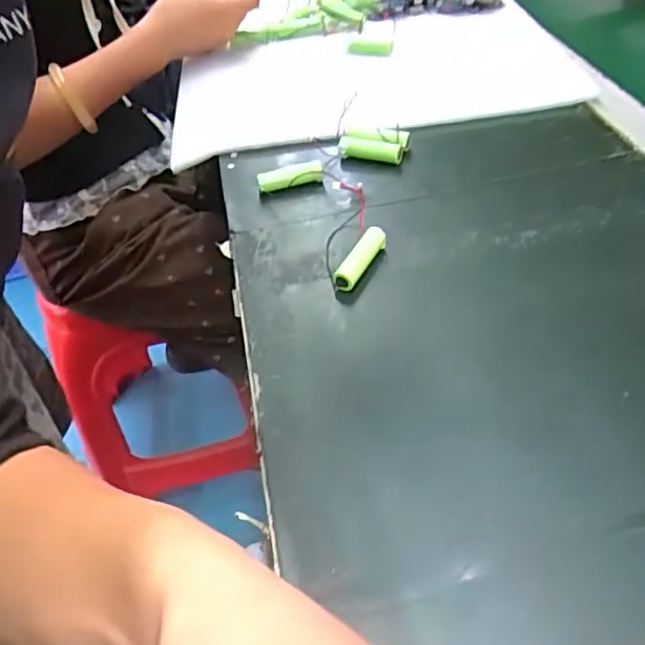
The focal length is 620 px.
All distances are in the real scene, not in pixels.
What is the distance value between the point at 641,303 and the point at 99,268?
23.94 inches

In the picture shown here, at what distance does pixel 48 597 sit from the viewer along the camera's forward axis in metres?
0.21

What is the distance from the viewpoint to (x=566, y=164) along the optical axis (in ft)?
1.51

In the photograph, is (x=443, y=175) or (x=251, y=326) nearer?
(x=251, y=326)

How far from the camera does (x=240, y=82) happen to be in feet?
2.33

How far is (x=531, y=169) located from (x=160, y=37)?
0.39 metres

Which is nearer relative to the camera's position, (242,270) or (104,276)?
(242,270)

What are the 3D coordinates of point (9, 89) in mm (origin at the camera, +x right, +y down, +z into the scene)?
(-200, -149, 396)

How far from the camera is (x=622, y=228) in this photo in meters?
0.41

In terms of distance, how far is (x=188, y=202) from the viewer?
2.697ft

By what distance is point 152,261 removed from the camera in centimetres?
75.1

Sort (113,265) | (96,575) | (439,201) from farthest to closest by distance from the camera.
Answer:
(113,265) → (439,201) → (96,575)

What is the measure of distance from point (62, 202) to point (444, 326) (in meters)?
0.55

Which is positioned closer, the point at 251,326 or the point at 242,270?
the point at 251,326

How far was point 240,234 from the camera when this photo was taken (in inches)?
17.36

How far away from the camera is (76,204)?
0.73 m

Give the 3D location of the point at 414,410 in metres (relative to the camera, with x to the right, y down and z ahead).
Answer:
(0.049, 0.046, 0.327)

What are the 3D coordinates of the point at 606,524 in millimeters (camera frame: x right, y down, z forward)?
(122, 87, 266)

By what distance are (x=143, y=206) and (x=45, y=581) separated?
61.6 centimetres

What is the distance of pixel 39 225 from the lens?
727 millimetres

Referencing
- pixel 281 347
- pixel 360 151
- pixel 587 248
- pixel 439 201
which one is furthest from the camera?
pixel 360 151

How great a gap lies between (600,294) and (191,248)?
1.677 ft

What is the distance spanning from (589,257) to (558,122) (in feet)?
0.58
